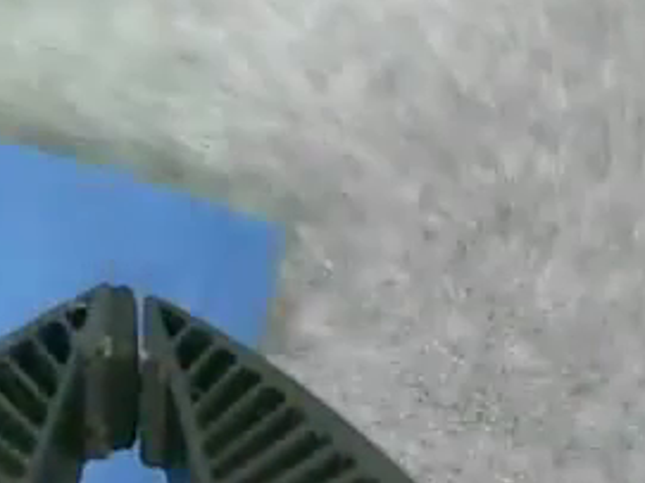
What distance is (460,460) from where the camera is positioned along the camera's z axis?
23.5 centimetres

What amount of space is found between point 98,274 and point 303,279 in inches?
1.66

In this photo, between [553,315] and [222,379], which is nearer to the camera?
[222,379]

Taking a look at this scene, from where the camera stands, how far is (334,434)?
10.6 cm

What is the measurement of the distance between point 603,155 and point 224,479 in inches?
6.07

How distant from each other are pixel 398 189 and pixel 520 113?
0.030 meters

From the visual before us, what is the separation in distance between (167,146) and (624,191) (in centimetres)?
9.7

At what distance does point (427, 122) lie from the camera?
0.732ft

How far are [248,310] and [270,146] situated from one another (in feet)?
0.107

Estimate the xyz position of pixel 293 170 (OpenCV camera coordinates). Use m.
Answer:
(-0.006, -0.014, 0.217)

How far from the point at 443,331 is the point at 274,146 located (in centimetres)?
5.2

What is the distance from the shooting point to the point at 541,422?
0.239 meters

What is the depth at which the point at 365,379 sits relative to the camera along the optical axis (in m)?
0.227

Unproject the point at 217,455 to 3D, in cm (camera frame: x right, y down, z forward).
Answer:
(-1.0, 2.1, 10.8)

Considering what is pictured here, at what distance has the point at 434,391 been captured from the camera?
0.231 meters

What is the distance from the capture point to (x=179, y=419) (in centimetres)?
11.0

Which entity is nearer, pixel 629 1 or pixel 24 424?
pixel 24 424

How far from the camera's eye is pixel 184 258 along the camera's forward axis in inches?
8.15

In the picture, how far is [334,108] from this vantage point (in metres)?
0.217

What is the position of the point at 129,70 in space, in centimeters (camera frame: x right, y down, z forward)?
(-3.7, -3.3, 20.5)

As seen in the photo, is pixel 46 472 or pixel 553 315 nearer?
pixel 46 472
